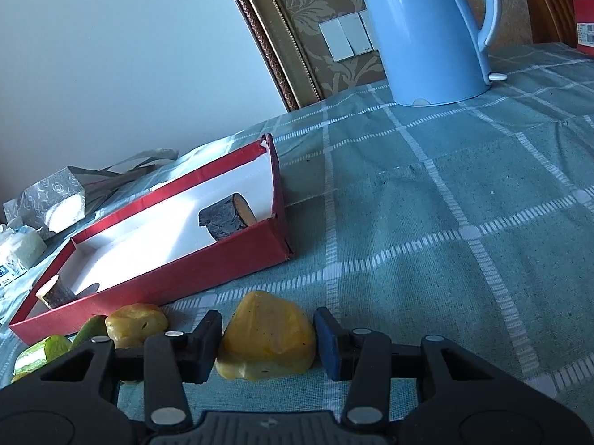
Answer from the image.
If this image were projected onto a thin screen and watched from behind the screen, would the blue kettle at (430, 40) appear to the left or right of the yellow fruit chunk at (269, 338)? left
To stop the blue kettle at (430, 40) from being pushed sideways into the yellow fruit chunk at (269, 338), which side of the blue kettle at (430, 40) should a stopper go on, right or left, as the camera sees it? left
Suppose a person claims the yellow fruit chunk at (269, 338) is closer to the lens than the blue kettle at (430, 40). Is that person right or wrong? right
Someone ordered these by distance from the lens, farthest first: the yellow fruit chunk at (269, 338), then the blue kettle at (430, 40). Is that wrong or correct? wrong
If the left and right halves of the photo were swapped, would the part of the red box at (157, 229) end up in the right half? yes
